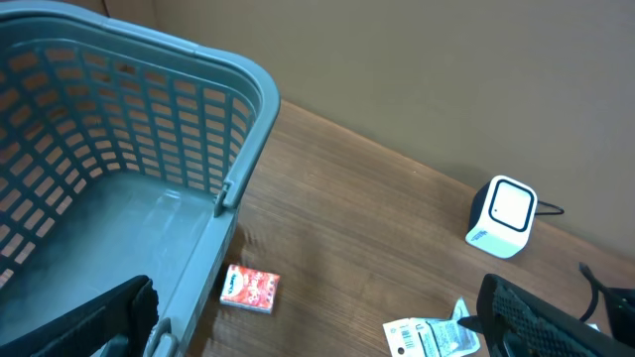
Operator: Can you work out the 3D position of the red packet relative to the camera? Please use x forward, y left, z up and give the numbers in millimetres.
Robot: (448, 95, -150)
